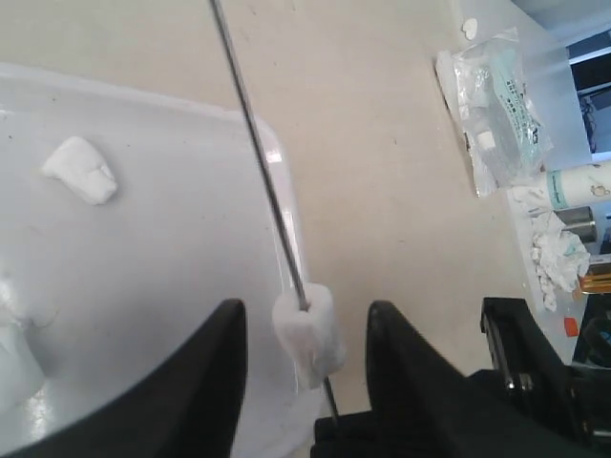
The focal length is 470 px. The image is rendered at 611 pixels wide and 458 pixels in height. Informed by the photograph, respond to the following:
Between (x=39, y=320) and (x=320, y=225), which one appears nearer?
(x=39, y=320)

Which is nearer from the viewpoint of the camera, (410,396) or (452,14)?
(410,396)

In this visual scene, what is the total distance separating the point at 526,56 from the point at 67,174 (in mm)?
1238

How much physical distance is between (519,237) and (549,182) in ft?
0.33

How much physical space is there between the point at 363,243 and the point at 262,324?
0.467ft

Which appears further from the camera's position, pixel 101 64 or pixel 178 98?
pixel 178 98

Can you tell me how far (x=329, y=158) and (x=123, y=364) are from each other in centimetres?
22.5

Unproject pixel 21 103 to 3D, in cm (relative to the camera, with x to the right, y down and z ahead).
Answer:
(-11.4, -4.2, 19.1)

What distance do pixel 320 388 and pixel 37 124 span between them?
0.21m

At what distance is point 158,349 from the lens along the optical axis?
217 millimetres

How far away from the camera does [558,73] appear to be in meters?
1.64

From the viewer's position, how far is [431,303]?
0.47 meters

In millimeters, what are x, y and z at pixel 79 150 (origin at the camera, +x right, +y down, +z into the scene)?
(-94, -24, 199)

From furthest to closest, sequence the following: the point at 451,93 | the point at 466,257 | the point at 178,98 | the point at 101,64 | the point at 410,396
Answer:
1. the point at 451,93
2. the point at 466,257
3. the point at 178,98
4. the point at 101,64
5. the point at 410,396

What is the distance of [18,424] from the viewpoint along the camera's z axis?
16.7 centimetres

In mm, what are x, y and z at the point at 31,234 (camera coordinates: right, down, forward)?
(-106, 10, 184)

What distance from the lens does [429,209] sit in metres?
0.52

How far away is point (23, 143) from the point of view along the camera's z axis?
0.19 m

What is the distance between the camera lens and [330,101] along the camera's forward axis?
39.7 cm

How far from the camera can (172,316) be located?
226 millimetres

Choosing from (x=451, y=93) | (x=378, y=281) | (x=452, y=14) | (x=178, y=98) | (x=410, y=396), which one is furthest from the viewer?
(x=452, y=14)

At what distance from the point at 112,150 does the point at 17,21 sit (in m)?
0.06

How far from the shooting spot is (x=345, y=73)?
42.8cm
